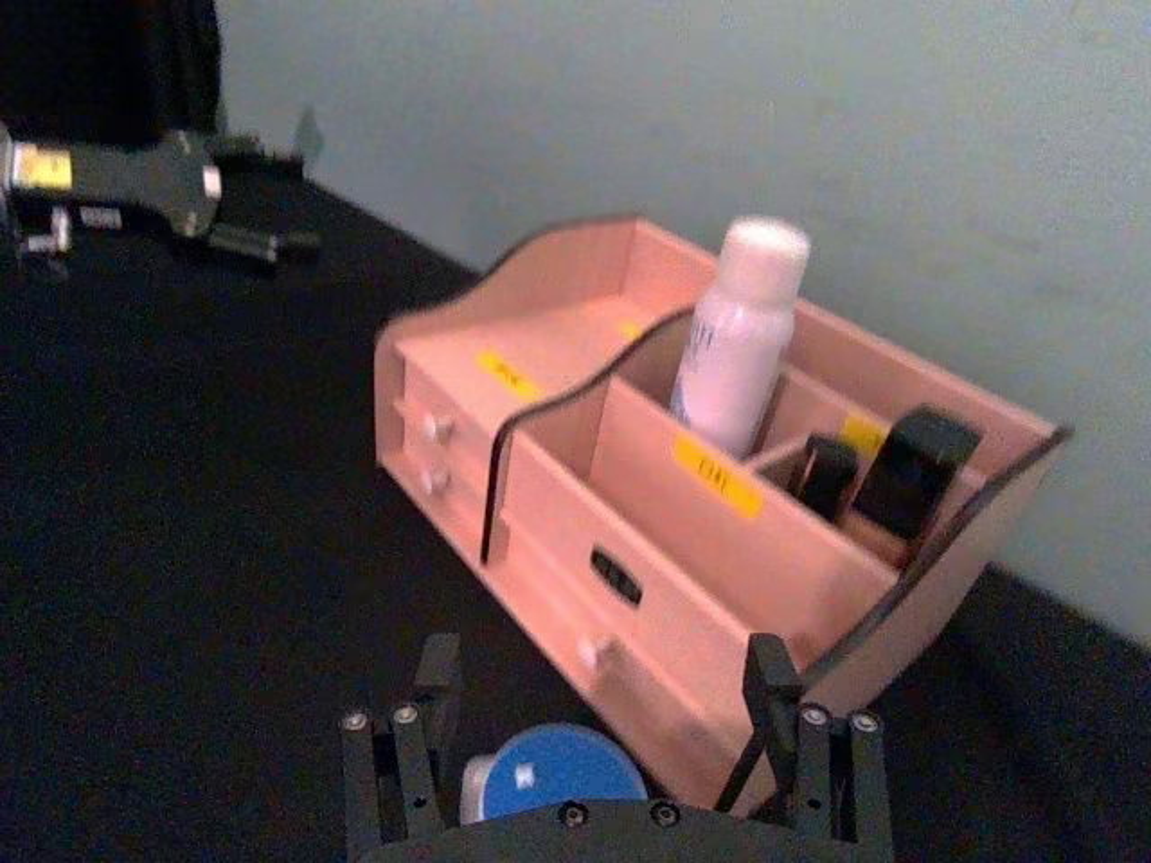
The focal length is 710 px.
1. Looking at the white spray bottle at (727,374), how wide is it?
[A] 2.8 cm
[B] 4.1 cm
B
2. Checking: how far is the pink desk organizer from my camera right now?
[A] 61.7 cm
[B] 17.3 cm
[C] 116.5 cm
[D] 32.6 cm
D
